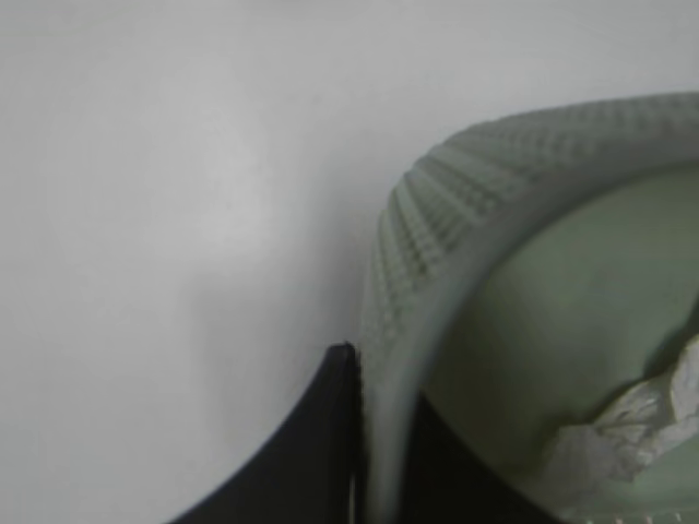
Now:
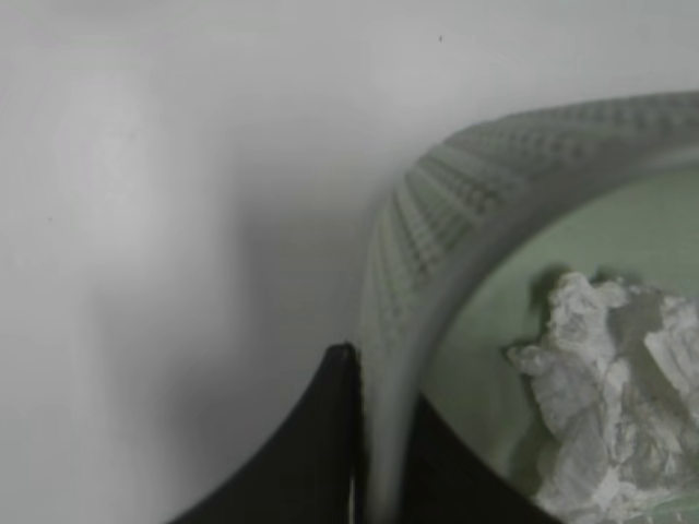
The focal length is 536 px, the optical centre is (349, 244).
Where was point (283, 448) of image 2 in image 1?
on the gripper
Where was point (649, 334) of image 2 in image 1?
out of view
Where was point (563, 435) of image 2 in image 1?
out of view
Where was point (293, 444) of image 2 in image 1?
on the gripper
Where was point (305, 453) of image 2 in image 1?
on the gripper
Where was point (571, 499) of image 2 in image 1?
out of view
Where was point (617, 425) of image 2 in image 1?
out of view
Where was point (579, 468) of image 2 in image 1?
out of view
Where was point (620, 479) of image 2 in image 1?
out of view
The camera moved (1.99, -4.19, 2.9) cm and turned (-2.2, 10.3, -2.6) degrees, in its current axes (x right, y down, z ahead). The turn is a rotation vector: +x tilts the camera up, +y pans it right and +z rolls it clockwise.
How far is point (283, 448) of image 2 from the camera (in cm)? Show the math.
Match in image 1: it moves with the camera, so can't triangulate
Depth by eye ~ 7.8 cm
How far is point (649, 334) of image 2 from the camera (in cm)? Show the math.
Match in image 1: out of view, so can't triangulate
Depth by eye ~ 16.1 cm
